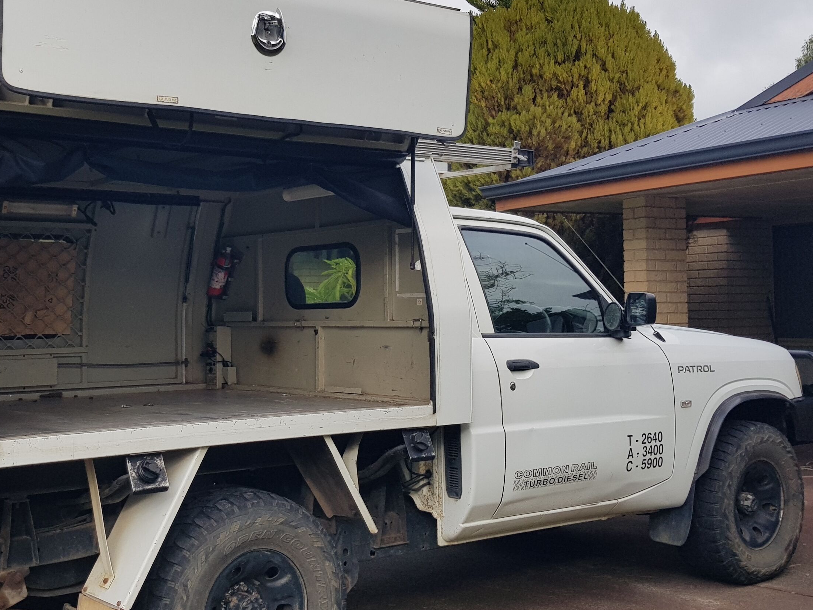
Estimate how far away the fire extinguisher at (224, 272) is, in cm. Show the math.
Edge pixels: (232, 247), (213, 298)
Real size ≈ 32.7 cm
Size in pixels = sqrt((232 - 213)^2 + (298 - 247)^2) = 54 px
Focal length ≈ 1110 px
Distance = focal length * real size / size in pixels = 1110 * 32.7 / 54 = 672.2 cm
